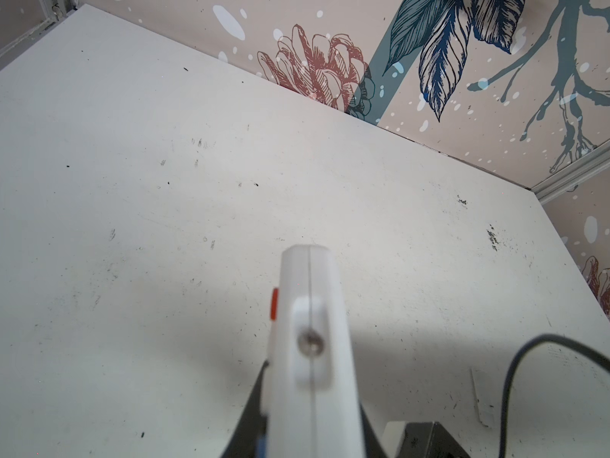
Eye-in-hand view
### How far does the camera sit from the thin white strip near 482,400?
~342 mm

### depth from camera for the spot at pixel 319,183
~419 mm

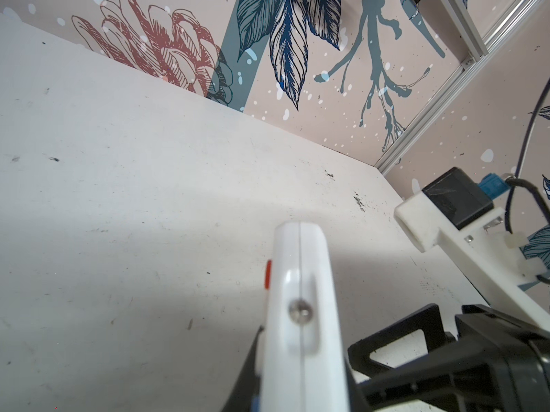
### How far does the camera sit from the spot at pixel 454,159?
~655 mm

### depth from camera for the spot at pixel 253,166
~399 mm

